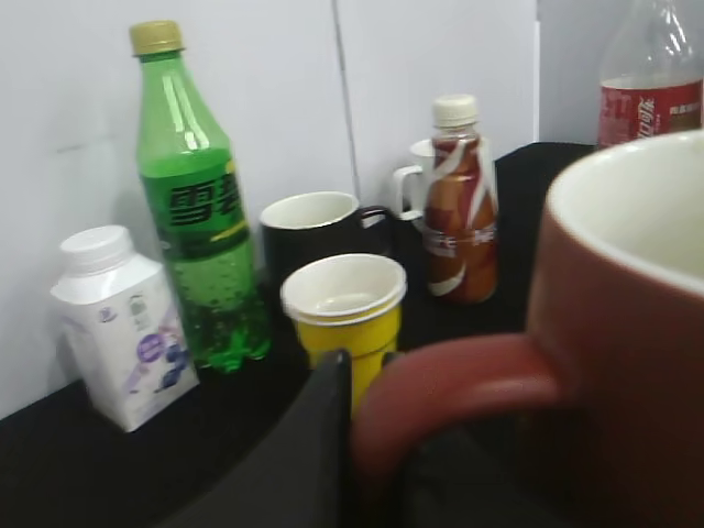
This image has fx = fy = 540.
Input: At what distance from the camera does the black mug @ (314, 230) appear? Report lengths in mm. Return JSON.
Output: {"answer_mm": 402}
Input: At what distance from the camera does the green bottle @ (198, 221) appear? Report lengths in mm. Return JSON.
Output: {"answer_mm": 342}
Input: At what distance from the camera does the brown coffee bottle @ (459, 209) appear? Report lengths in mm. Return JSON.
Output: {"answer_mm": 413}
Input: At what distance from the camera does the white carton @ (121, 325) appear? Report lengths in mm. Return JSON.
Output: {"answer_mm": 325}
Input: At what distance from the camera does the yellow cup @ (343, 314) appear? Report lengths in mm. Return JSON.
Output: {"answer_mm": 293}
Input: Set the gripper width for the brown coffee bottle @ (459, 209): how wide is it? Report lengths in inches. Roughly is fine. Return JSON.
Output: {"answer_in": 2}
